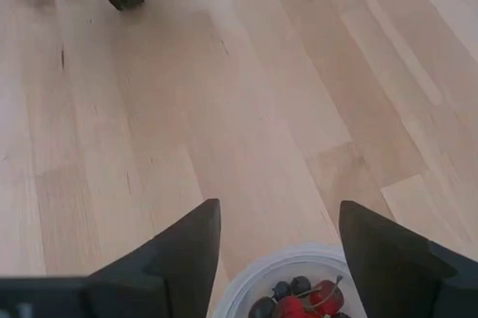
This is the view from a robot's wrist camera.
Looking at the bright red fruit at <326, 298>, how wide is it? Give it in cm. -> 2.3 centimeters
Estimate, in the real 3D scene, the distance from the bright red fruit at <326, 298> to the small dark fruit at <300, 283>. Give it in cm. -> 2.1 centimeters
